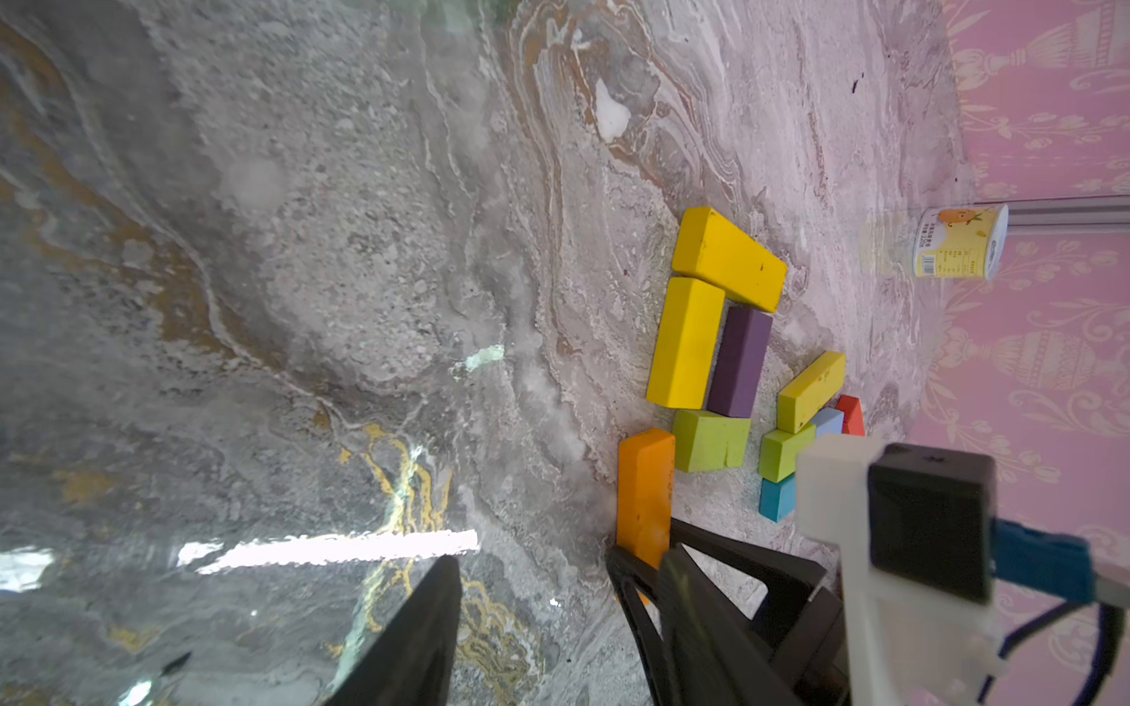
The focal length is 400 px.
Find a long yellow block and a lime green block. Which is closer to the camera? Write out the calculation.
Long yellow block: at (720, 256), depth ≈ 19.9 cm
Lime green block: at (712, 437), depth ≈ 22.5 cm
Depths: 19.9 < 22.5
Closer to the camera: long yellow block
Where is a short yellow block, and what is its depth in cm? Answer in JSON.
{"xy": [818, 383], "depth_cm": 31.0}
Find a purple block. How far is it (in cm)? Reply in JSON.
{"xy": [743, 346], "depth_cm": 23.1}
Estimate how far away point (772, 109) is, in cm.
23.4
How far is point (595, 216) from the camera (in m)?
0.166
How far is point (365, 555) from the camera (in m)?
0.130
